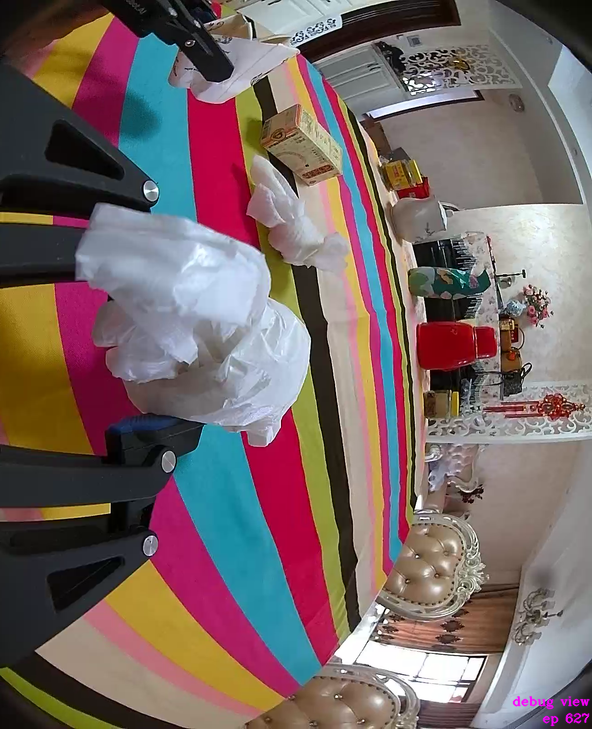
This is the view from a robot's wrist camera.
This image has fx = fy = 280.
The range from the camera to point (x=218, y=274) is 7.1 cm.
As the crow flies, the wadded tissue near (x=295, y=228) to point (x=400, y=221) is 53.2 cm.
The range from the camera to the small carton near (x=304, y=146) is 23.6 cm.
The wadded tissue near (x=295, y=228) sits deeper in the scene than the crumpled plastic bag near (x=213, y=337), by 14.5 cm.
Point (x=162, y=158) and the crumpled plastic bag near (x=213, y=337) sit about 17.4 cm from each other.
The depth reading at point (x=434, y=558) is 85.1 cm.
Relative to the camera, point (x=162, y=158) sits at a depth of 14.7 cm.
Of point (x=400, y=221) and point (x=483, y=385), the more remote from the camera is point (x=483, y=385).
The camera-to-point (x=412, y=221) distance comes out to 58.8 cm.
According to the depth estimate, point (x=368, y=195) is 49.6 cm from the camera.
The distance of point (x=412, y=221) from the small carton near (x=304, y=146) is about 47.3 cm.
